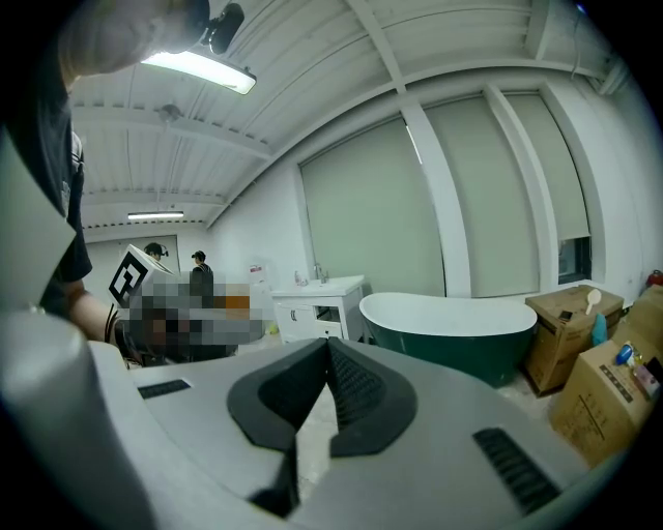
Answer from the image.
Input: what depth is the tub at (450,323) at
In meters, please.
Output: 1.097 m
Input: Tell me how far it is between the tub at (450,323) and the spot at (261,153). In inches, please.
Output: 116.9 in
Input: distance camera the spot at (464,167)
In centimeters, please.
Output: 112.4 cm
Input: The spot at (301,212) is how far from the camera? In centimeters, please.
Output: 211.4 cm
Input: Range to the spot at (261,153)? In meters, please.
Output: 1.859 m
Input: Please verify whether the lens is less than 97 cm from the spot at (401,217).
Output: No
